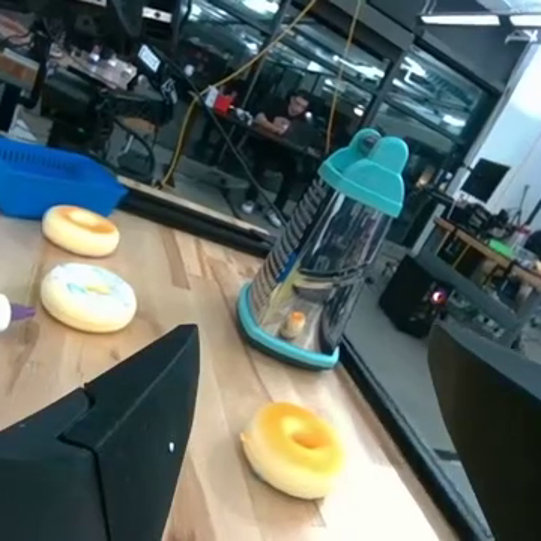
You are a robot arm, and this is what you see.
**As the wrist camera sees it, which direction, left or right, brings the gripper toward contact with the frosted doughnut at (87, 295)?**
Left

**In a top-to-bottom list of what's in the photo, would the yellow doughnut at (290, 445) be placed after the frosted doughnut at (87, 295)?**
Yes

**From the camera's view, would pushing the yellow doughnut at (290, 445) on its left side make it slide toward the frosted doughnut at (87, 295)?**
No

